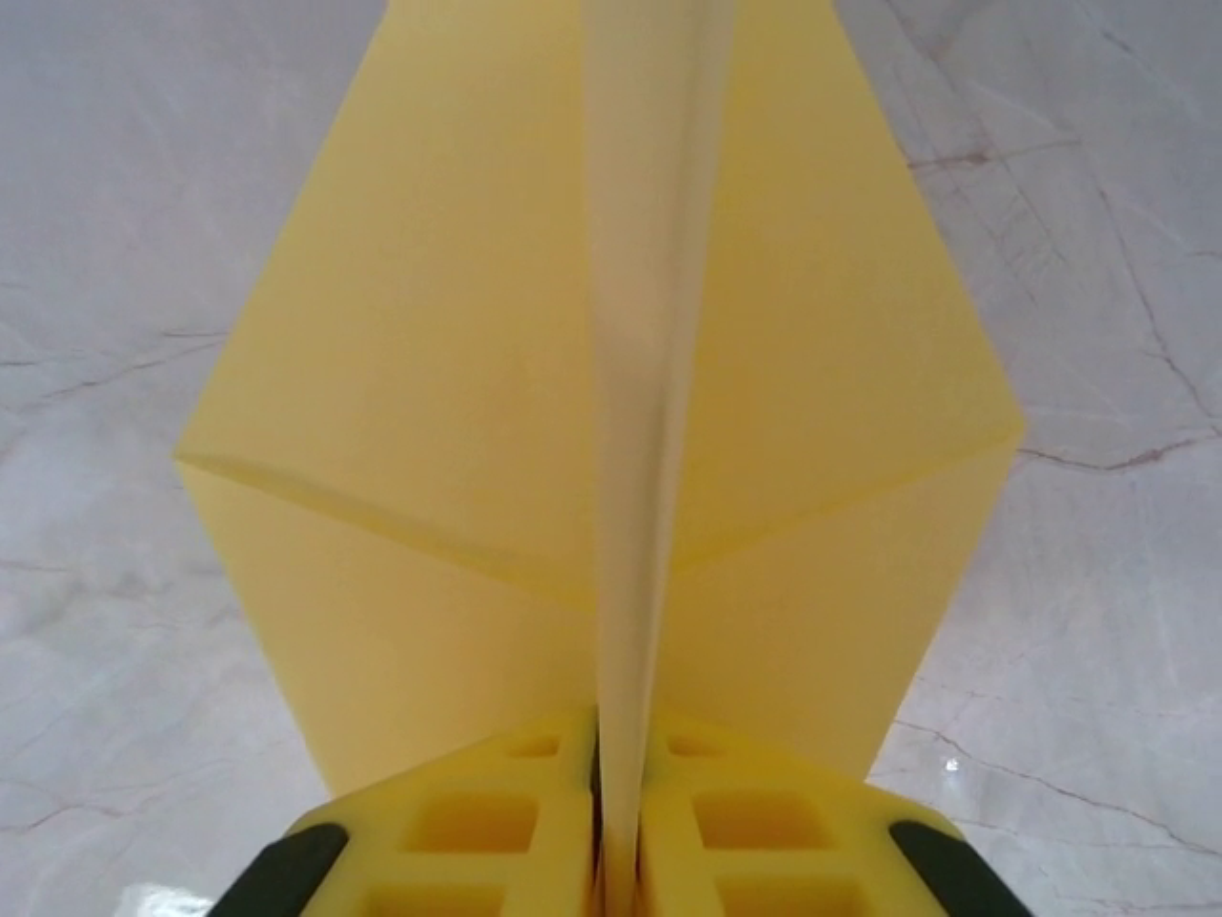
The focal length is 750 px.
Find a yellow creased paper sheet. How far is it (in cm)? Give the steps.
Position in the image: (409, 421)
Edges: (202, 400), (1005, 384)
Size in the image = sqrt((1005 - 202)^2 + (400 - 384)^2) = 803 px
Actual size ≈ 13.0 cm
Distance = focal length * actual size / size in the image = 750 * 13.0 / 803 = 12.1 cm
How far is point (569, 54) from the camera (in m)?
0.111
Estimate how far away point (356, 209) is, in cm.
11.9
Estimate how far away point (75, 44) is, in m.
0.119
